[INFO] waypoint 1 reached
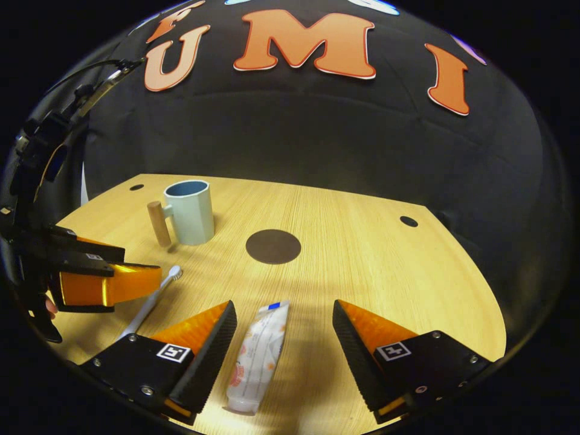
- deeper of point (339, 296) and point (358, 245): point (358, 245)
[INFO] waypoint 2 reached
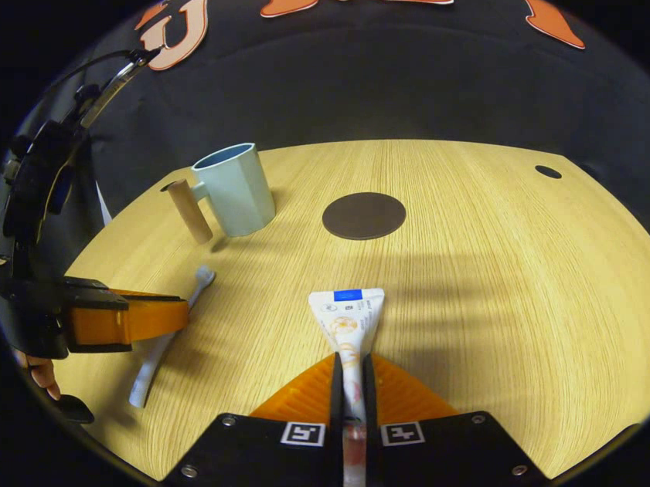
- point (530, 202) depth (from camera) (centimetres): 22.6
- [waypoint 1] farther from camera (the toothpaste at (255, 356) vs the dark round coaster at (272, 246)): dark round coaster
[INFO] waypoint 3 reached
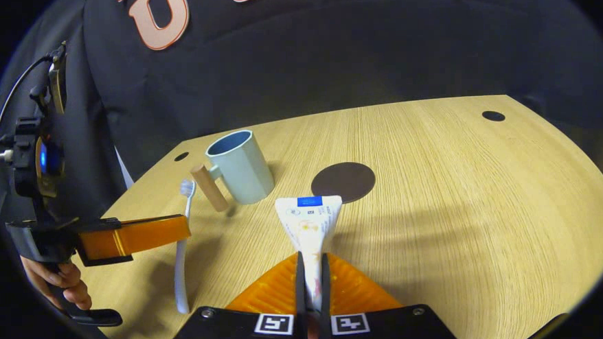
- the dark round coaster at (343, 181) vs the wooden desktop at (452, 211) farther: dark round coaster
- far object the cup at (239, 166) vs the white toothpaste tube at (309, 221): cup
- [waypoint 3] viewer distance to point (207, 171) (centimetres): 25.5
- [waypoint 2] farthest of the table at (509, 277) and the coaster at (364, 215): coaster
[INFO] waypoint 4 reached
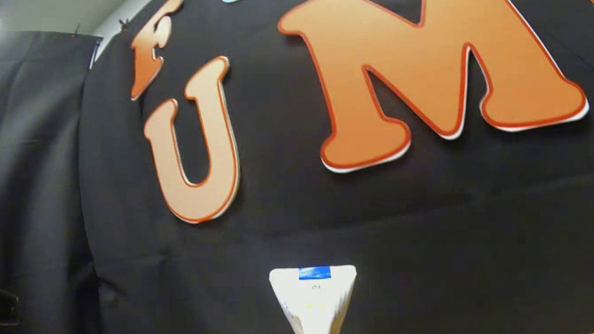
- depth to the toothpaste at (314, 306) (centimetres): 12.3
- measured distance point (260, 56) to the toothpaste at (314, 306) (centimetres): 47.0
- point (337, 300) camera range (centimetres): 12.5
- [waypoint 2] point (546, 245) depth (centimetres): 17.3
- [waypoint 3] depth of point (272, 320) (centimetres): 6.7
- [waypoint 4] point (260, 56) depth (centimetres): 47.3
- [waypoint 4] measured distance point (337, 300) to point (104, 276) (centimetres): 64.8
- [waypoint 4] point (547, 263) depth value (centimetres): 25.5
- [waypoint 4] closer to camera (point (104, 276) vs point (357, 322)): point (357, 322)
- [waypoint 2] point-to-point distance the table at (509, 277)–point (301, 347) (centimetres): 17.6
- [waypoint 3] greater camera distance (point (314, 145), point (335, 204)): point (314, 145)
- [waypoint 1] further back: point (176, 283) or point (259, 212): point (259, 212)
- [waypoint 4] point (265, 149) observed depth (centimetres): 46.6
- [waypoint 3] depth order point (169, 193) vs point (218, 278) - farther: point (169, 193)
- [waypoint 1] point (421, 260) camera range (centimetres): 29.1
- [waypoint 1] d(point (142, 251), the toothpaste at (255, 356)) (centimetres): 25.8
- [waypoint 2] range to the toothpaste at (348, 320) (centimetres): 13.9
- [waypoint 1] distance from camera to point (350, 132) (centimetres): 40.4
